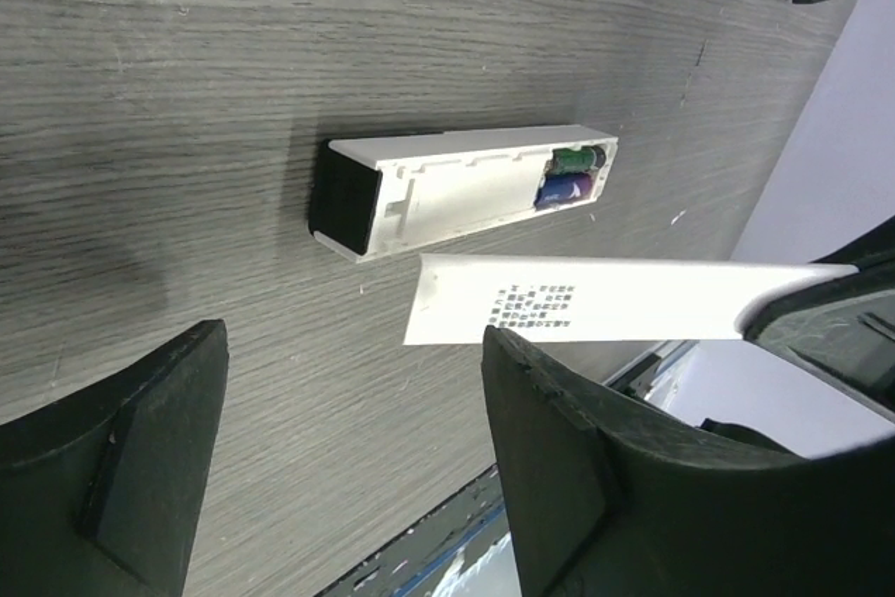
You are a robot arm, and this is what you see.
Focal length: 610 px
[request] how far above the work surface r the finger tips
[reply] About 3.8 cm
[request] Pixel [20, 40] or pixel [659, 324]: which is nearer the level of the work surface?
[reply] Pixel [20, 40]
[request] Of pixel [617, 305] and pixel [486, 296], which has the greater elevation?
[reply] Pixel [617, 305]
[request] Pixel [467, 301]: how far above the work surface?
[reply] About 4.7 cm
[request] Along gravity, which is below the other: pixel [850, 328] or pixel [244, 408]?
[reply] Pixel [244, 408]
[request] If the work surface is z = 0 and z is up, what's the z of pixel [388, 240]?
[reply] About 2.1 cm
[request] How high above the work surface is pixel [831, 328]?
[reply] About 11.9 cm
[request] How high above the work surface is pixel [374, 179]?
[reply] About 2.1 cm
